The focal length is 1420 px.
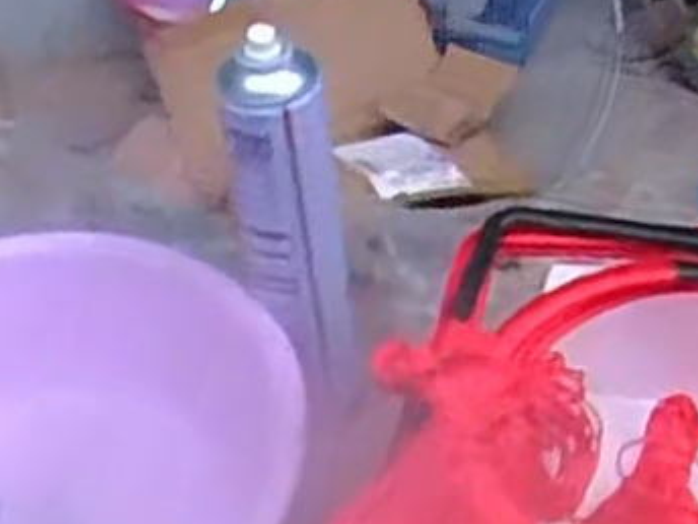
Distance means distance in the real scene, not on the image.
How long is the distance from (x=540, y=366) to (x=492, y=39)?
533mm

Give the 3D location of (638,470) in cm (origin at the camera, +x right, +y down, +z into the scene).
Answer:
(19.3, 13.9, 93.4)

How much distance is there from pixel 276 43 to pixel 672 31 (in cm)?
62.1

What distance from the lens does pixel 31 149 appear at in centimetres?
115.2

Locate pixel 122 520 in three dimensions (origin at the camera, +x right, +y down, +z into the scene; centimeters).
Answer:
(-16.0, 18.4, 101.3)

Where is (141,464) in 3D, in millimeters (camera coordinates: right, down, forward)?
(-149, 145, 1027)

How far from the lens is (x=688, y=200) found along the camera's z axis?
1.165 metres

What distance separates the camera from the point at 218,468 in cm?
102.1

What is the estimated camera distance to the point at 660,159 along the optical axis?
1204mm

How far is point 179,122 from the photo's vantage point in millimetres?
1273

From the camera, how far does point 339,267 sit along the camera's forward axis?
0.927 metres

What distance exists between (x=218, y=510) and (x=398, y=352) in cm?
23.7

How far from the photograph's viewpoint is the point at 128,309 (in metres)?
1.043

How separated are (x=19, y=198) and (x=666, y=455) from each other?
551 mm

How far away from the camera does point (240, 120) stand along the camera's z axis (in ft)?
2.912

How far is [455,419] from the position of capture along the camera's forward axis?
0.791 meters

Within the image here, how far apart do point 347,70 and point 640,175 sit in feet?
0.979

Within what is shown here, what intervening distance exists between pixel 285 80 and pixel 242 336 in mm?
229
